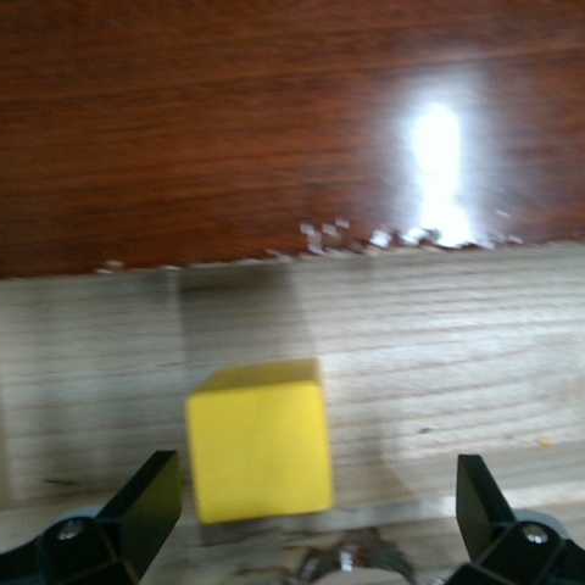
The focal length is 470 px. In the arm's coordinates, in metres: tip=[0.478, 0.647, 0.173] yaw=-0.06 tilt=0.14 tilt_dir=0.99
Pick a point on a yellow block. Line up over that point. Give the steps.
Yellow block: pixel (257, 419)
Going straight down, the gripper lands at: (322, 455)
Offset right in the image ≈ -0.024 m
Offset up in the image ≈ 0.015 m
Image right, in the arm's axes = (cos(yaw), sin(yaw)) = (cos(-0.06), sin(-0.06)) = (0.998, -0.060)
Image up, in the arm's axes = (-sin(yaw), cos(yaw)) = (0.060, 0.998)
Move = offset right × image right + offset up × image up = -0.024 × (0.998, -0.060) + 0.015 × (0.060, 0.998) = (-0.023, 0.016) m
Target = tip + move = (0.478, 0.647) + (-0.023, 0.016) = (0.455, 0.663) m
Distance to move = √((-0.023)² + 0.016²) = 0.028 m
Lined up already (within 0.02 m)? 0.028 ≥ 0.02, so no
